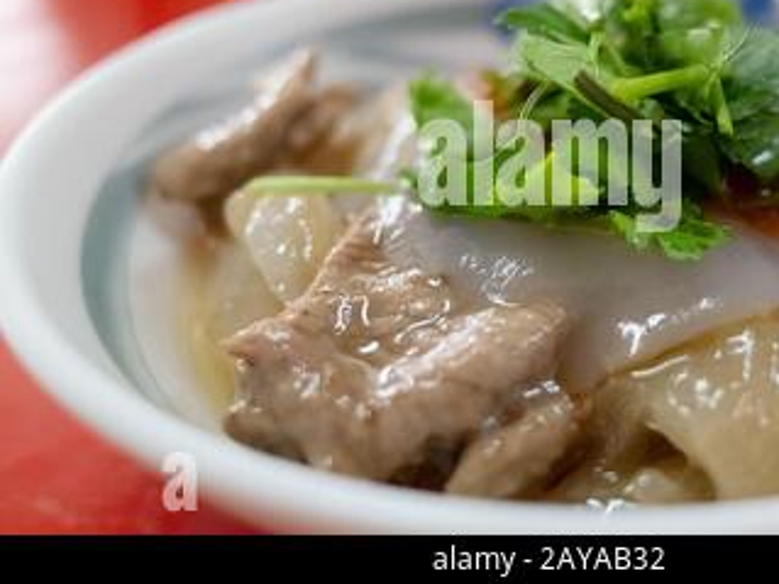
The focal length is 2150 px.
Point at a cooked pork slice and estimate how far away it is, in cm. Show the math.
Position in the image: (384, 367)
Edge pixels: (238, 387), (560, 343)
Size in pixels = √((560 - 238)² + (387 - 343)²) = 325 px
True size ≈ 3.2 cm
Depth = focal length · true size / size in pixels = 2150 · 3.2 / 325 = 21.2 cm
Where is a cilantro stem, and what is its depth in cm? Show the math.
Position in the image: (318, 186)
Edge pixels: (245, 186), (399, 186)
Size in pixels = 399 - 245 = 154 px
True size ≈ 1.8 cm
Depth = focal length · true size / size in pixels = 2150 · 1.8 / 154 = 25.1 cm
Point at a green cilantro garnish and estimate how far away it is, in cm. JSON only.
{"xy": [660, 79], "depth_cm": 22.9}
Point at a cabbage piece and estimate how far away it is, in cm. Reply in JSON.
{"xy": [733, 419], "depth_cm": 21.4}
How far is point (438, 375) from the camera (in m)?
0.21
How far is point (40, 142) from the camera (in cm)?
25.0
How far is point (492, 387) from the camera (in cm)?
21.3
